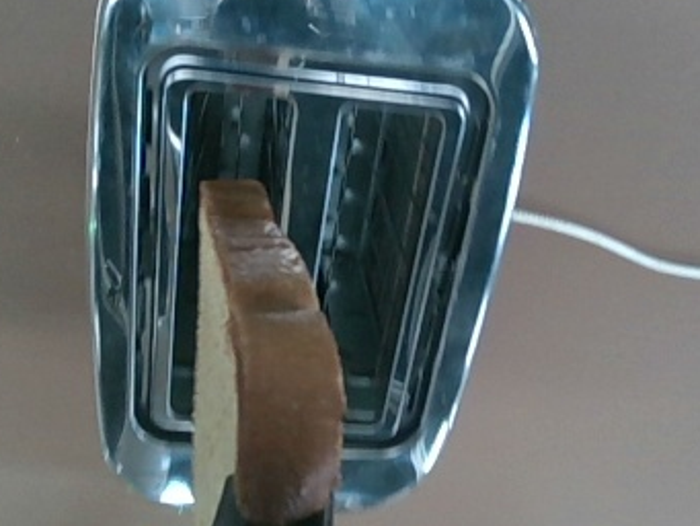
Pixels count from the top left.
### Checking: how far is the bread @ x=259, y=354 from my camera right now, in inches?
5.8 inches.

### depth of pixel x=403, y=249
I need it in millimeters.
325 millimeters.

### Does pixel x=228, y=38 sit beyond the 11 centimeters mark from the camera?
Yes.

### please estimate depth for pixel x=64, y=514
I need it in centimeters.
58.4 centimeters.

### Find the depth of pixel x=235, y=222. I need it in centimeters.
20.3 centimeters.

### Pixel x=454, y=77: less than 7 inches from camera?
No.

